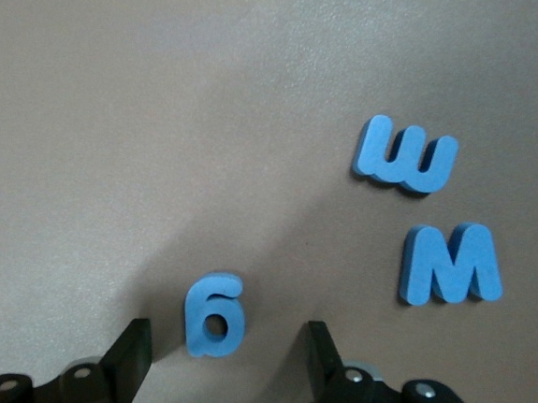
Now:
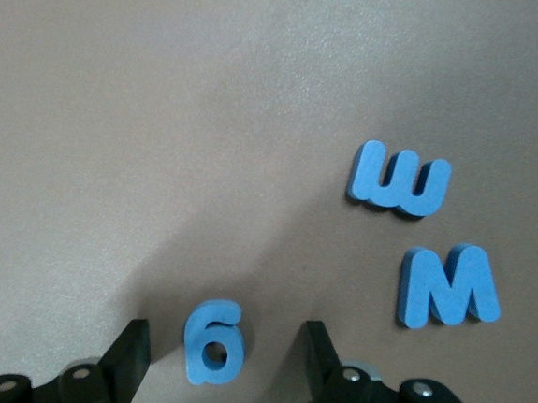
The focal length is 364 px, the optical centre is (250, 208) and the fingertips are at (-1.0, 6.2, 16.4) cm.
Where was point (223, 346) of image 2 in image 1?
[223, 319]
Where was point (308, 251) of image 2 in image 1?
[311, 226]
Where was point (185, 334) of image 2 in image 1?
[186, 309]
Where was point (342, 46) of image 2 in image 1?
[352, 19]
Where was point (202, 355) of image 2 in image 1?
[202, 327]
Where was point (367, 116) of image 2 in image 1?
[374, 91]
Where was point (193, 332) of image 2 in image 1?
[193, 306]
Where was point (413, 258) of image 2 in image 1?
[416, 236]
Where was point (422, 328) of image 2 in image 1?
[423, 306]
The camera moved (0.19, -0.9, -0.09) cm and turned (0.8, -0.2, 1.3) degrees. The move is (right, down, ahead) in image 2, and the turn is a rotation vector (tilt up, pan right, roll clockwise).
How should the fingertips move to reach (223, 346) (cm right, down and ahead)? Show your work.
Same point in image 1: (223, 319)
Lens distortion: small
Corrected for the turn = (223, 319) rotated by (-0.8, 0.2, -1.3) degrees = (227, 325)
Disparity in y = 325 - 346 = -21 px
Pixels from centre = 325 - 208 = 117 px
Depth = (focal length * move down - pixels from centre * move ahead) / disparity = (364 * (-0.9) - 117 * (-0.09)) / (-21) = (-327.6 - (-10.53)) / (-21) = -317.07 / (-21) = 15.1 cm
Right of the camera = (x - centre x) * depth / focal length = (223 - 250) * 15.1 / 364 = -1.1 cm
Down from the camera = (y - centre y) * depth / focal length = (346 - 208) * 15.1 / 364 = 5.7 cm
From the fingertips = (right, down, depth) - fingertips = (-1.1, 5.7, 15.1) - (-1.0, 6.2, 16.4) = (-0.1, -0.5, -1.3) cm
If I closed now, would that point be between the fingertips? yes
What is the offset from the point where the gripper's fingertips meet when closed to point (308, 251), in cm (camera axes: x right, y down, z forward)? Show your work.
Same point in image 1: (311, 226)
Lens distortion: small
Corrected for the turn = (311, 226) rotated by (-0.8, 0.2, -1.3) degrees = (313, 230)
Disparity in y = 230 - 251 = -21 px
Pixels from centre = 230 - 208 = 22 px
Depth = (focal length * move down - pixels from centre * move ahead) / disparity = (364 * (-0.9) - 22 * (-0.09)) / (-21) = (-327.6 - (-1.98)) / (-21) = -325.62 / (-21) = 15.5 cm
Right of the camera = (x - centre x) * depth / focal length = (308 - 250) * 15.5 / 364 = 2.5 cm
Down from the camera = (y - centre y) * depth / focal length = (251 - 208) * 15.5 / 364 = 1.8 cm
From the fingertips = (right, down, depth) - fingertips = (2.5, 1.8, 15.5) - (-1.0, 6.2, 16.4) = (3.5, -4.4, -0.9) cm
If I closed now, would that point be between the fingertips? no
